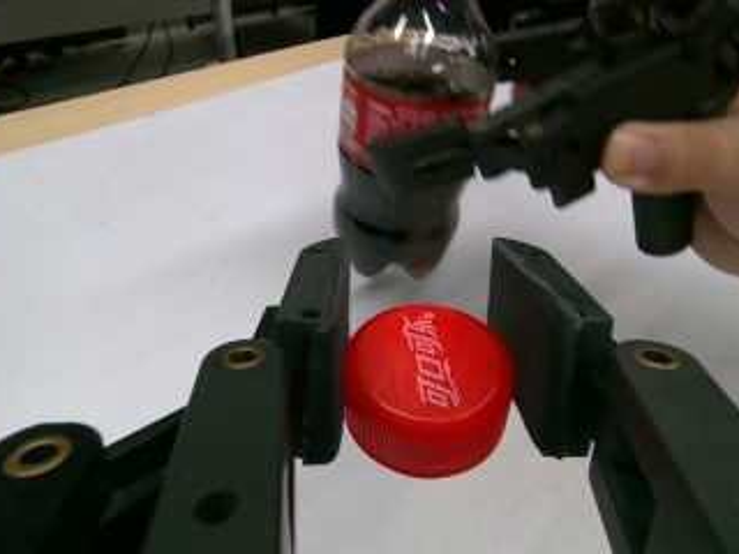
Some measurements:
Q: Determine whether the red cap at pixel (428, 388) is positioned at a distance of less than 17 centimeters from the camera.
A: Yes.
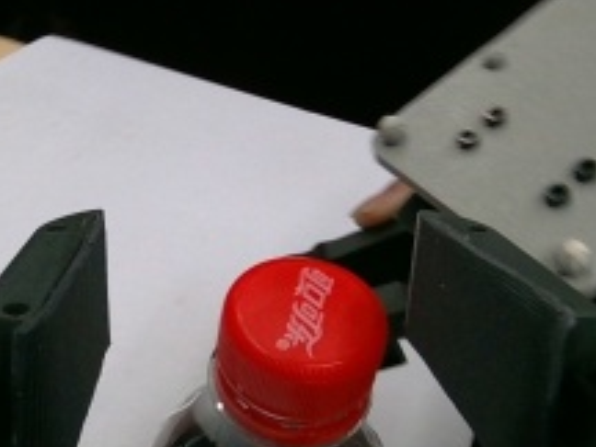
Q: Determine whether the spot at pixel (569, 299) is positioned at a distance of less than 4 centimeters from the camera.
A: No.
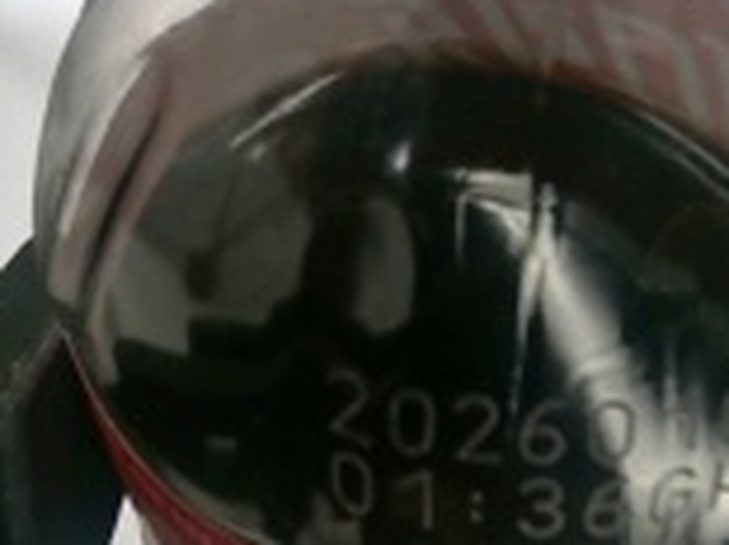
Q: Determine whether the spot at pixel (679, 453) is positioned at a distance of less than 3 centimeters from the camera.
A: No.
